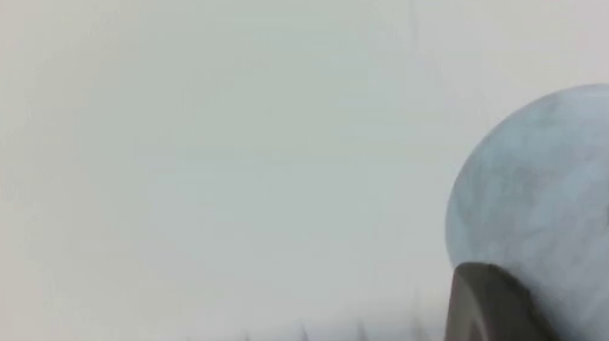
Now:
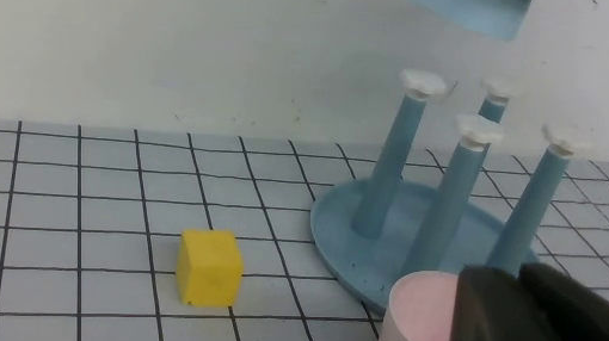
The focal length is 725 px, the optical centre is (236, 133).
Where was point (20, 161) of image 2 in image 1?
out of view
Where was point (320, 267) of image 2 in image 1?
out of view
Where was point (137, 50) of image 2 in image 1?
[204, 269]
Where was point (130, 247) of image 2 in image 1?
out of view
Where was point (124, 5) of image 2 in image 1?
[182, 229]
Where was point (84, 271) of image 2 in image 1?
out of view
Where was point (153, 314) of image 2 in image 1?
out of view
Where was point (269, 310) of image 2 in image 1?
out of view
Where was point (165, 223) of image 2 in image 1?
out of view
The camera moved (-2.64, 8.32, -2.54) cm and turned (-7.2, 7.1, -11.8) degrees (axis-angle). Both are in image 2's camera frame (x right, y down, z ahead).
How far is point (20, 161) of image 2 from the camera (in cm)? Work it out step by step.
Match in image 1: out of view, so can't triangulate
Depth by eye ≈ 52.2 cm
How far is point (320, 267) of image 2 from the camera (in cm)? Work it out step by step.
Match in image 1: out of view, so can't triangulate
Depth by eye ≈ 49.3 cm
